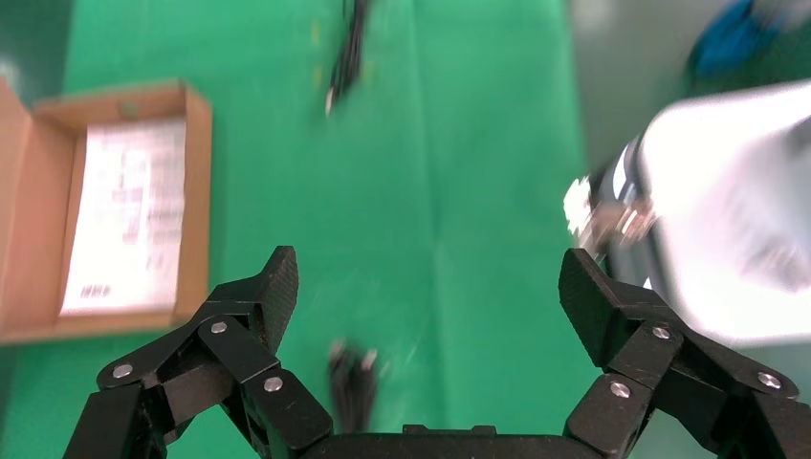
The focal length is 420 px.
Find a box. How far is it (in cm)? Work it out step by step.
Pixel: (43, 134)
Edge pixels: (105, 91), (105, 333)
Span in pixels = 333 - 91 = 242 px
Physical span ~ 24.3 cm
Distance from the camera = focal length * physical span / span in pixels = 420 * 24.3 / 242 = 42.2 cm
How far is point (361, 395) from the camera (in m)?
0.371
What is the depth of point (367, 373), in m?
0.374
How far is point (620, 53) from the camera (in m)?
0.405
